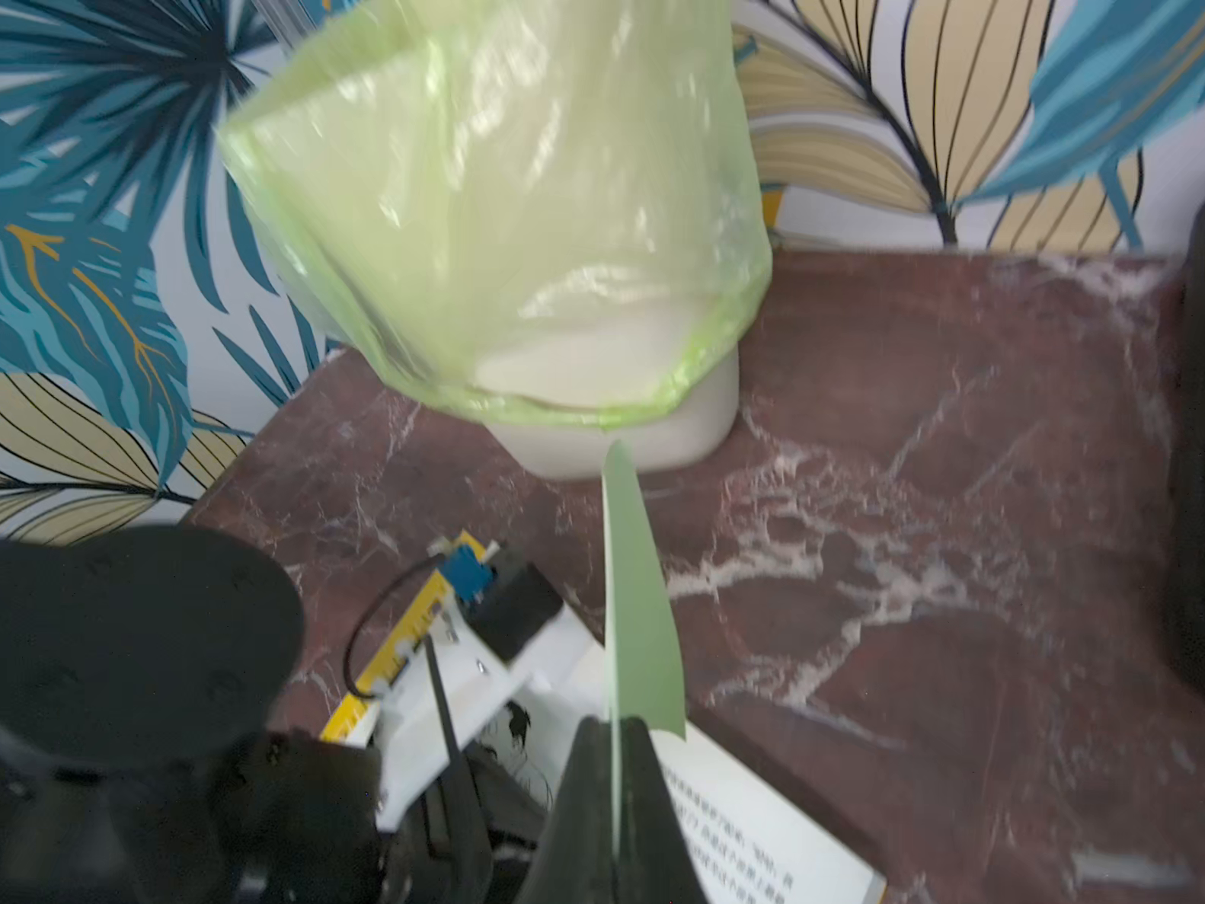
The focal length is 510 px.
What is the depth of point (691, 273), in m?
0.211
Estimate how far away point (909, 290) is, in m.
0.389
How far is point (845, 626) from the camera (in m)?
0.278
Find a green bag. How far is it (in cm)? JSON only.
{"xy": [491, 163], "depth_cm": 17.9}
